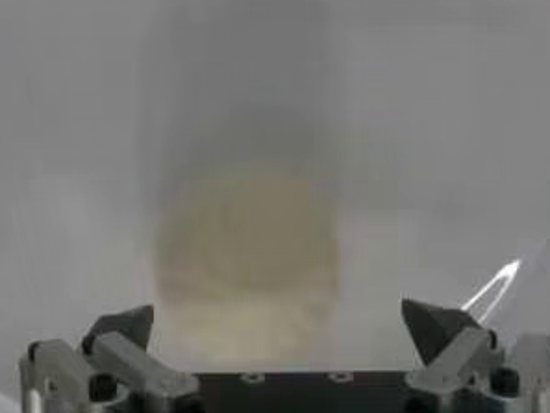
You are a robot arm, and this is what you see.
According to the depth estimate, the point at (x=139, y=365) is 16.3 cm from the camera.
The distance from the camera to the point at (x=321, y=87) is 26.5 cm.
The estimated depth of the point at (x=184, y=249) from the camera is 26.3 cm.
